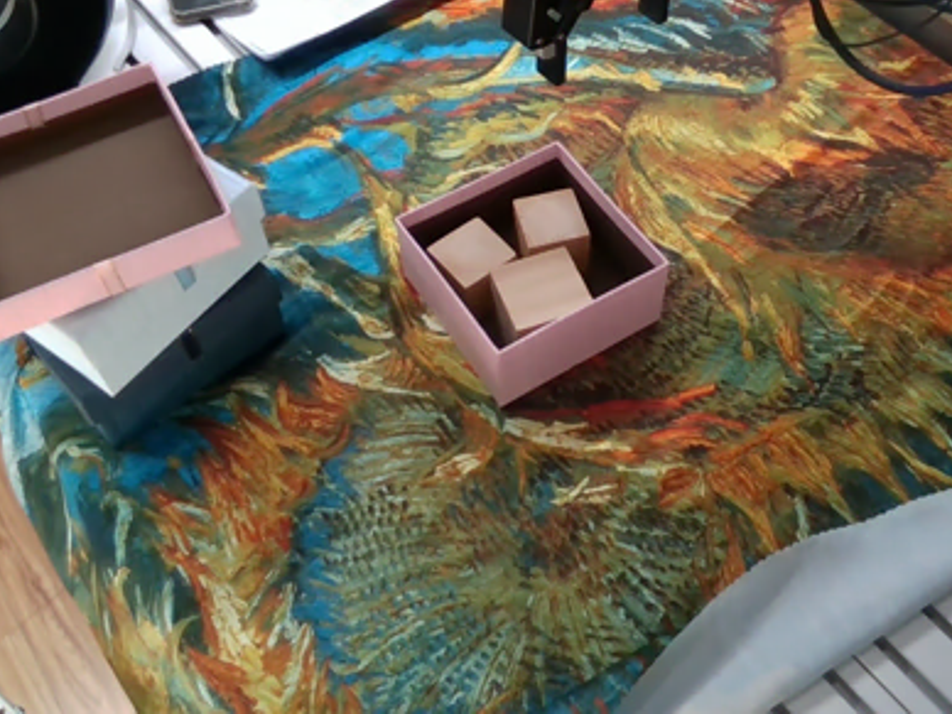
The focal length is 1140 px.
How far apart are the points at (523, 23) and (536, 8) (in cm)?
2.0
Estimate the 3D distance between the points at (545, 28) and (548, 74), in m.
0.039
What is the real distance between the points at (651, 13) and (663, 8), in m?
0.014
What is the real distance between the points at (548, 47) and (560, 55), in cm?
1.0
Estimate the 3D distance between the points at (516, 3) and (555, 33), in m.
0.029
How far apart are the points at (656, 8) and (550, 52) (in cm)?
9.6
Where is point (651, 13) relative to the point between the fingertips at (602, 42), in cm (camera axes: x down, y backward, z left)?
-2.3, -1.5, -3.3
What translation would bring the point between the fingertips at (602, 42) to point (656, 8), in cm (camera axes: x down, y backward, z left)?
-2.5, -0.9, -3.6
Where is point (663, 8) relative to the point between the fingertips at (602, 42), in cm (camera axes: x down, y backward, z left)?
-2.3, -0.4, -4.1
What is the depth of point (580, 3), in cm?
67.2
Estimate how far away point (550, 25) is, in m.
0.681
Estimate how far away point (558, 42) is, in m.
0.693
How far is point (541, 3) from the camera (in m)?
0.654
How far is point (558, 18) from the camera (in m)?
0.678
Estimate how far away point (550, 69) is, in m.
0.712
